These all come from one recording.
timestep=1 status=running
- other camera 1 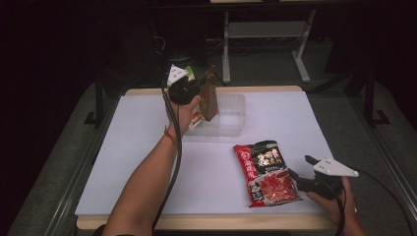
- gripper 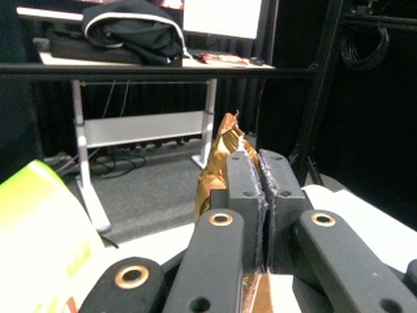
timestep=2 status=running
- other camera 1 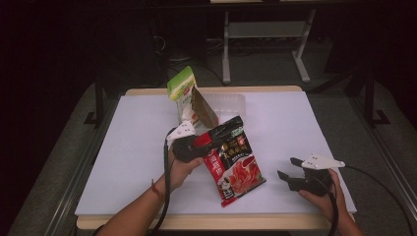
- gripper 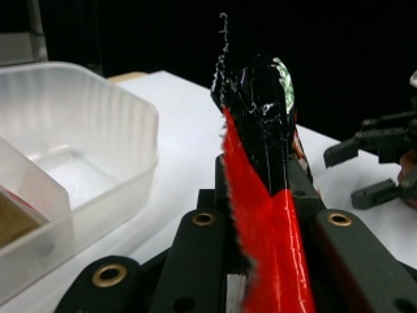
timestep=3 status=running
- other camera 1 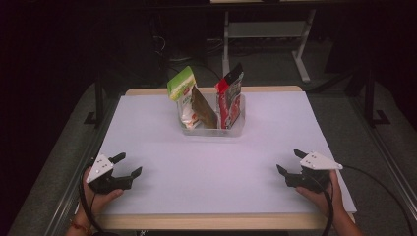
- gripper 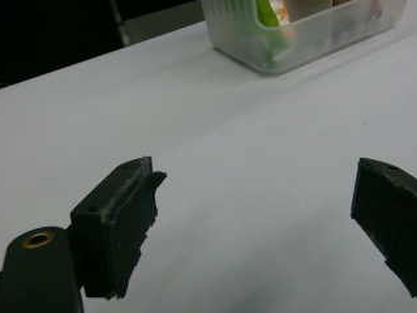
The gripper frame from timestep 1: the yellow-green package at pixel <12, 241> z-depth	4.9 inches
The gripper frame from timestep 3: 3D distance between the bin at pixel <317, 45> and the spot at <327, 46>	0.7 inches
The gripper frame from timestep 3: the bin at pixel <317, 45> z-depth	11.2 inches
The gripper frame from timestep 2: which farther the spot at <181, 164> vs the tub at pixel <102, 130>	the spot at <181, 164>
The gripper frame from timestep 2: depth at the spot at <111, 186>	11.1 inches
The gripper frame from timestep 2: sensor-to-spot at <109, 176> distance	11.6 inches
